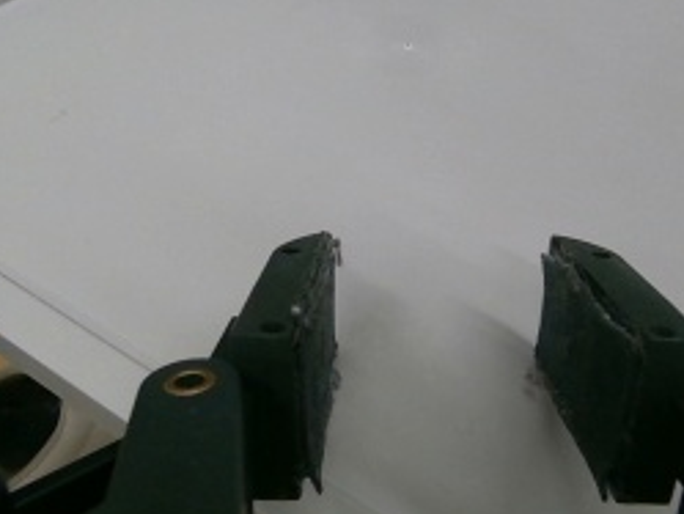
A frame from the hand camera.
1. Guess how far the top shelf seen at (427, 116) is from the lens. I need it in metres.
0.159
2. Is it the case that point (504, 122) lies farther from the camera than point (152, 342)?
yes
3. How far are point (229, 281) and the top shelf seen at (427, 116) from each other (metres)?
0.071
